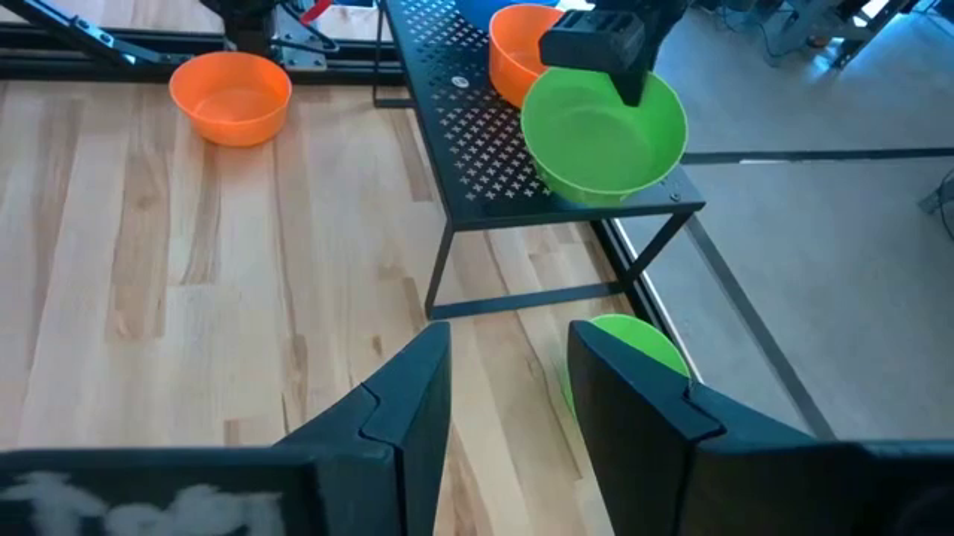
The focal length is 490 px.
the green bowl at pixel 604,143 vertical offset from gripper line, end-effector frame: Up: 1.0 cm
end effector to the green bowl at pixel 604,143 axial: 30.1 cm
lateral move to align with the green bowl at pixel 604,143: Right: 9.2 cm
